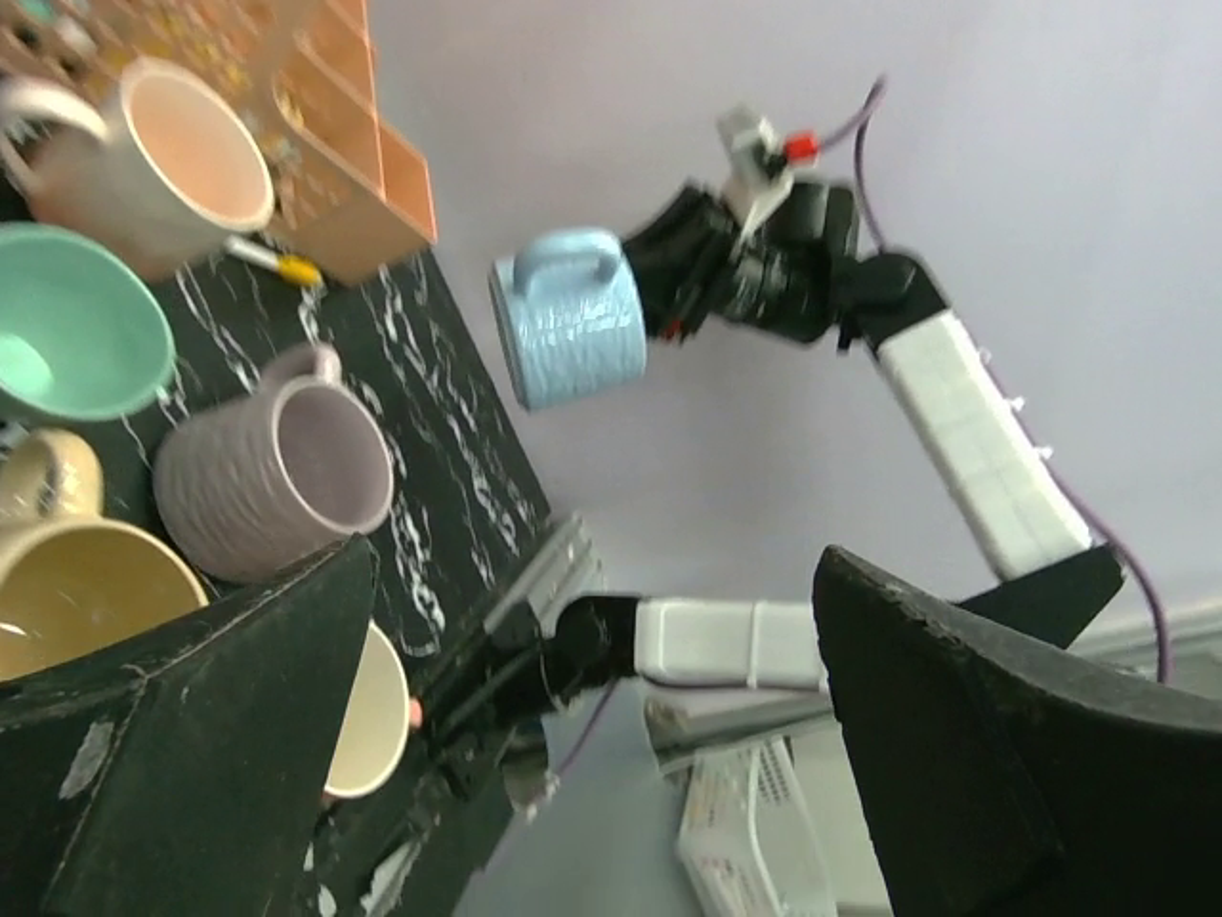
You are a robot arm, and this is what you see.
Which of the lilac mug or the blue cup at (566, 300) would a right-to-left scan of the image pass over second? The lilac mug
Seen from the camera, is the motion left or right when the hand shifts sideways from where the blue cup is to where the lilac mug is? Left
